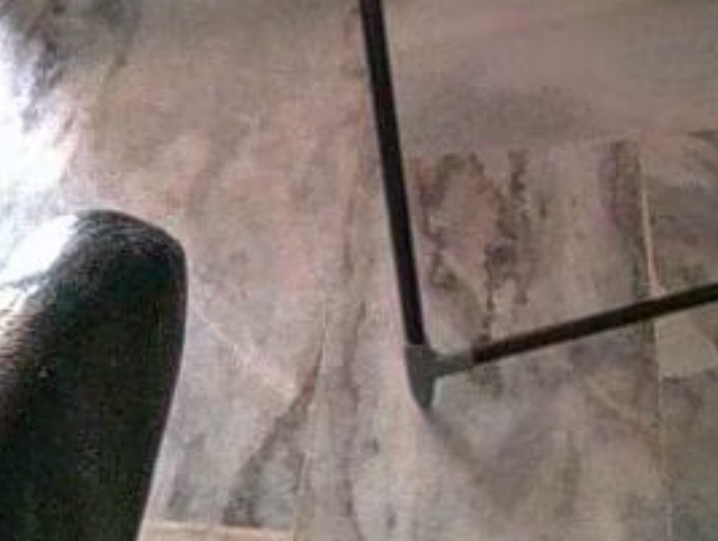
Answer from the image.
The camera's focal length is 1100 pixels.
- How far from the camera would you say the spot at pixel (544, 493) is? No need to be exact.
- Depth: 89 cm.
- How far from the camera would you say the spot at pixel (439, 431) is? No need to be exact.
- Depth: 93 cm.
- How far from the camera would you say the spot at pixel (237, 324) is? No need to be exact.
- Depth: 100 cm.
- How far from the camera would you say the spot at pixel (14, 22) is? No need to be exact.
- Depth: 129 cm.
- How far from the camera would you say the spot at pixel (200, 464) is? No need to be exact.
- Depth: 92 cm.
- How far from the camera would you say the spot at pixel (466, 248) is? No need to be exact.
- Depth: 105 cm.
